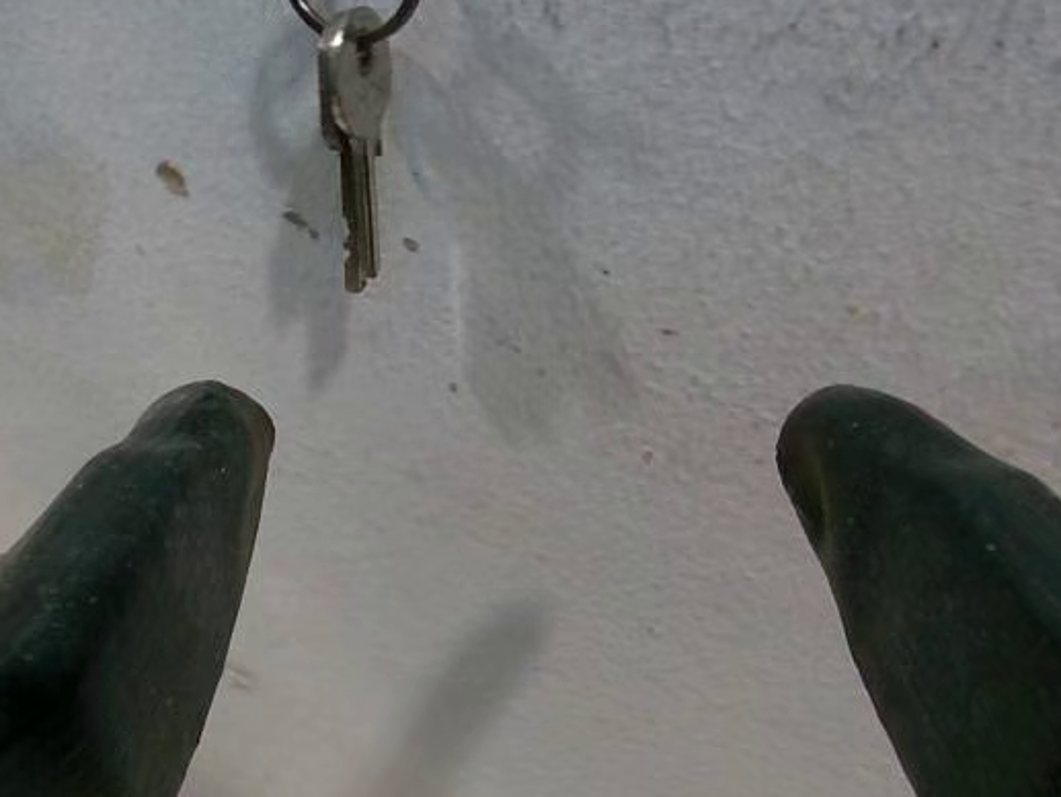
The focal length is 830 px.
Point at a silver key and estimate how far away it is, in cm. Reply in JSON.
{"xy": [351, 68], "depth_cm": 13.4}
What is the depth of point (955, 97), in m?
0.107
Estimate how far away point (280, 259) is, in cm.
17.9
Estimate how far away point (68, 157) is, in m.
0.194
